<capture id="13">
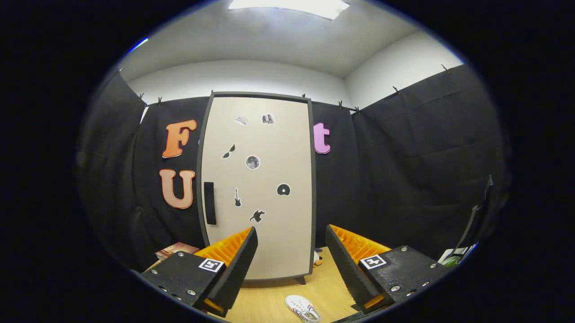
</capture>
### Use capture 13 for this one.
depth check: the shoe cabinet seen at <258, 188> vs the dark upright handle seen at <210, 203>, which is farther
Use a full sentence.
Of the shoe cabinet seen at <258, 188> and the dark upright handle seen at <210, 203>, the camera is farther from the shoe cabinet.

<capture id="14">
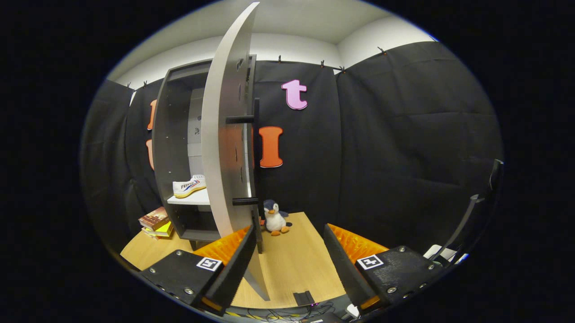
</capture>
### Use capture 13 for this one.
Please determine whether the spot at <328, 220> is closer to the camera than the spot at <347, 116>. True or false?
true

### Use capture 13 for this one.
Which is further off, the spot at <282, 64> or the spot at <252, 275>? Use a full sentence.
Checking the spot at <282, 64> against the spot at <252, 275>, the farther from the camera turns out to be the spot at <282, 64>.

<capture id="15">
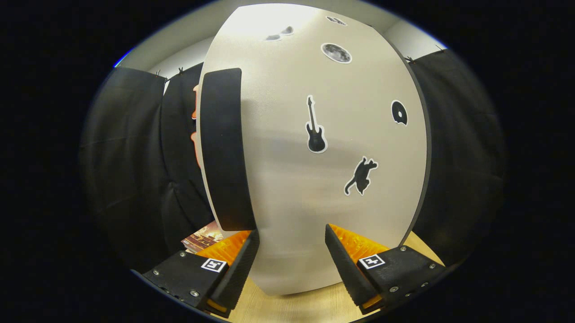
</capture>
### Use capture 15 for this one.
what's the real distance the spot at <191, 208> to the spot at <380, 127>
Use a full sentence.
A string stretched from the spot at <191, 208> to the spot at <380, 127> would measure 1016 mm.

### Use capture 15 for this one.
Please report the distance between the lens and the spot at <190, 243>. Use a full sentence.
From the lens, the spot at <190, 243> is about 395 mm away.

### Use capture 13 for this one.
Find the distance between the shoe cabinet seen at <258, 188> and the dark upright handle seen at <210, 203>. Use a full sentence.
The shoe cabinet seen at <258, 188> and the dark upright handle seen at <210, 203> are 147 mm apart.

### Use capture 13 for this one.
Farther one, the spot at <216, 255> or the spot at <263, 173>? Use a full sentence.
Between the spot at <216, 255> and the spot at <263, 173>, the greater distance from the camera belongs to the spot at <263, 173>.

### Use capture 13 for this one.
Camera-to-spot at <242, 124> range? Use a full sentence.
The estimated depth of the spot at <242, 124> from the camera is 417 mm.

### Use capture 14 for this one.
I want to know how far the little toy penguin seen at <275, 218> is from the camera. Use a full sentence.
The little toy penguin seen at <275, 218> sits 689 mm from the camera.

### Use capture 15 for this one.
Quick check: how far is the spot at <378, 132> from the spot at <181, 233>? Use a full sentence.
The 3D distance between the spot at <378, 132> and the spot at <181, 233> comes to 1092 mm.

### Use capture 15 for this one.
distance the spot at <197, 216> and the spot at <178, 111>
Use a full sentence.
The direct distance between the spot at <197, 216> and the spot at <178, 111> works out to 800 mm.

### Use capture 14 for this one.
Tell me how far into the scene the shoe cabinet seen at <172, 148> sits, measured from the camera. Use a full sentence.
Looking through the camera, the shoe cabinet seen at <172, 148> is about 491 mm away.

